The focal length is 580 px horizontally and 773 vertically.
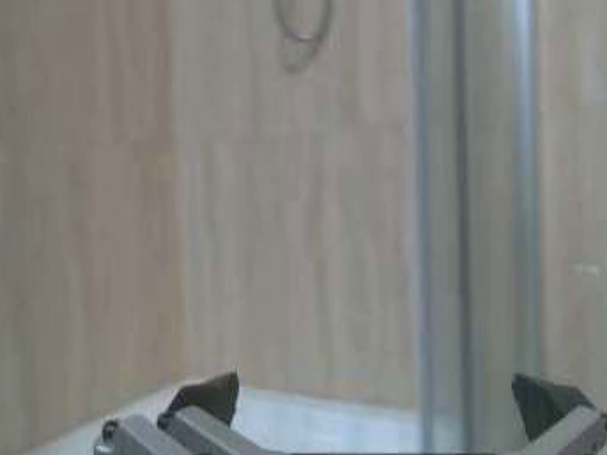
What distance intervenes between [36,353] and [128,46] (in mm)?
531

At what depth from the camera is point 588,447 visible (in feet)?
0.468

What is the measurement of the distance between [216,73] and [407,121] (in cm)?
49.9

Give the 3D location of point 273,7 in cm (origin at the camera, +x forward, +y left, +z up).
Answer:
(129.1, 6.7, 36.9)

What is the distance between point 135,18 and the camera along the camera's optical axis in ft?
4.406

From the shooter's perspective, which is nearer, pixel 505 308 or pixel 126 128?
pixel 505 308

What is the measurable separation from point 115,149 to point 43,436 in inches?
18.23

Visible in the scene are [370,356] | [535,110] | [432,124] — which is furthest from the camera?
[370,356]

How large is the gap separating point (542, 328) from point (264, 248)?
61.2 cm

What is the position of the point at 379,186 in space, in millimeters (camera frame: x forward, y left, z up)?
(1183, -156, 64)

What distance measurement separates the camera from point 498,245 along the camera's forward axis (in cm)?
105.5

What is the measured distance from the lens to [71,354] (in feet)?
4.004

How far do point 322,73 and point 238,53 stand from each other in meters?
0.228

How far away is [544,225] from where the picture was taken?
3.390 feet

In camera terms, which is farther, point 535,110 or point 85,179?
point 85,179

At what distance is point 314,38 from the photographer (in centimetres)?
124.3

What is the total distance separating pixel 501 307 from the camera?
1.057 meters

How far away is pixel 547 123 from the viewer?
3.337 ft

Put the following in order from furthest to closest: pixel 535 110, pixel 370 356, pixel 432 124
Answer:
pixel 370 356
pixel 535 110
pixel 432 124

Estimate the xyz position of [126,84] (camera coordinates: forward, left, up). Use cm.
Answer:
(132.6, 39.8, 24.4)

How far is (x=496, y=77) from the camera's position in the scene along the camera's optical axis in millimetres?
1035

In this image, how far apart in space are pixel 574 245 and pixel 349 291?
17.89 inches
